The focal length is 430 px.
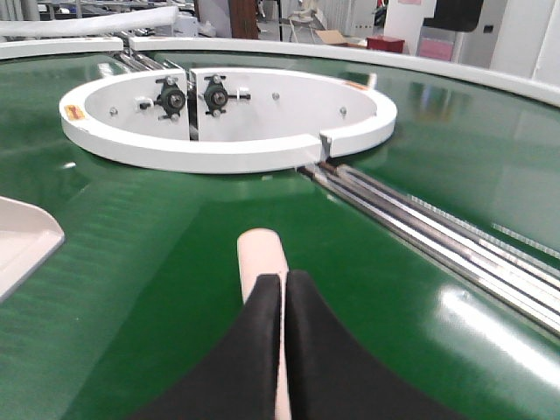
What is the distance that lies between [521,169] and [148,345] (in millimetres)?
639

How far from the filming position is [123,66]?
4.104 ft

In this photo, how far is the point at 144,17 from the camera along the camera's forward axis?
6.031 ft

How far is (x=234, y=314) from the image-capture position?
0.37 metres

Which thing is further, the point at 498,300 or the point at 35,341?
the point at 498,300

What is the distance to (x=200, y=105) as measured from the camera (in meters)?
1.10

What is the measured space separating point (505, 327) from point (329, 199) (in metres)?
0.26

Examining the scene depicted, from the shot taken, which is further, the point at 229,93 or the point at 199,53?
the point at 199,53

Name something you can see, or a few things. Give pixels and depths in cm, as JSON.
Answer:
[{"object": "broom", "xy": [260, 255], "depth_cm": 35.4}]

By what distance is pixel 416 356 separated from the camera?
13.41 inches

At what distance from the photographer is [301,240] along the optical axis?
1.584ft

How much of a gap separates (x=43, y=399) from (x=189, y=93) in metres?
0.87

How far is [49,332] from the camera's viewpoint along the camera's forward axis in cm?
34.5

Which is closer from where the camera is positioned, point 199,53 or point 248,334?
point 248,334

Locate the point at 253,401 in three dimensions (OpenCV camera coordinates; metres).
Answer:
(-0.004, 0.029, 0.062)

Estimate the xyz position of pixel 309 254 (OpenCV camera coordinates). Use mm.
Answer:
(31, 64, 459)

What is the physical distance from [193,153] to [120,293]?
257 millimetres

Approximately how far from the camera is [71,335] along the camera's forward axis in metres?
0.34
